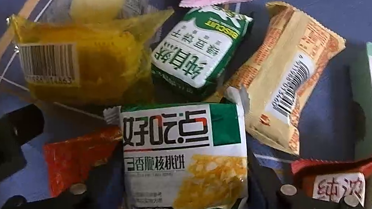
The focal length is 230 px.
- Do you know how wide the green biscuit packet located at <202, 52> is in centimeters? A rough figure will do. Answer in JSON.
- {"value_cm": 4}
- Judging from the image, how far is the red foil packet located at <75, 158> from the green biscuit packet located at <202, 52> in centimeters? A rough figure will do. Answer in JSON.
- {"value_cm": 11}
